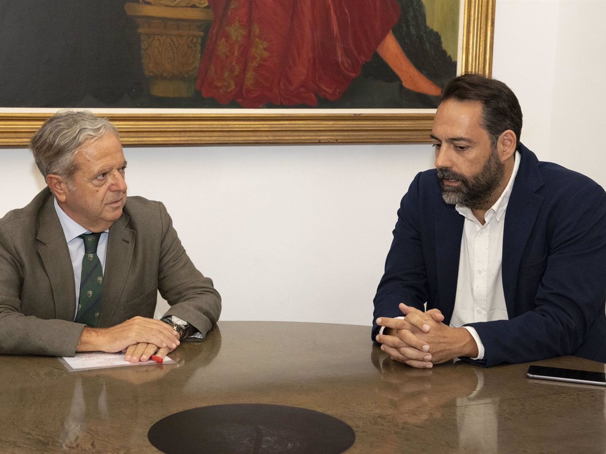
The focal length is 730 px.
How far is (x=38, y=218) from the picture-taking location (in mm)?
2522

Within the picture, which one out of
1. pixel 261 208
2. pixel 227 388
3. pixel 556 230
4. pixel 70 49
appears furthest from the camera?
pixel 261 208

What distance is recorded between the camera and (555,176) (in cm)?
255

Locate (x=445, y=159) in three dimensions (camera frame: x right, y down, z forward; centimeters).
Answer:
(51, -24, 262)

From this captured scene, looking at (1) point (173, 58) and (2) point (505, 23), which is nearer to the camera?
(1) point (173, 58)

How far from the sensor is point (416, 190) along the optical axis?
111 inches

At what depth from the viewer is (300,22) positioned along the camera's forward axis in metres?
3.51

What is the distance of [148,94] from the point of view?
3.27 metres

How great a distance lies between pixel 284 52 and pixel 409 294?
4.72 ft

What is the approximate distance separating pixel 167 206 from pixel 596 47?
2386 millimetres

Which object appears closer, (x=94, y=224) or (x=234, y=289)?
(x=94, y=224)

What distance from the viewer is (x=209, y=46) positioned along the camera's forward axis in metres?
3.34

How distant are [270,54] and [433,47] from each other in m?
0.90

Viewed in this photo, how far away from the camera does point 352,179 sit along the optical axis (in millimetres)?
3817

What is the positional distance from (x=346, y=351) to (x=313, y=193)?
163 centimetres

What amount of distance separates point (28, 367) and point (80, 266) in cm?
61

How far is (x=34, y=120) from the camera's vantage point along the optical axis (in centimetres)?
305

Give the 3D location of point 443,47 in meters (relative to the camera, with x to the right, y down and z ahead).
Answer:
(0.74, -0.94, 3.83)

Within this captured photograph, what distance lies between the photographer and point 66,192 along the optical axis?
254cm

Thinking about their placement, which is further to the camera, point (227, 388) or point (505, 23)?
point (505, 23)

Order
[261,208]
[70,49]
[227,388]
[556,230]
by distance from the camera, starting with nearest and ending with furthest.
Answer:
1. [227,388]
2. [556,230]
3. [70,49]
4. [261,208]

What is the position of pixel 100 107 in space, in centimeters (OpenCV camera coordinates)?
(-88, -52, 318)

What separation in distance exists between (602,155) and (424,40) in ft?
3.67
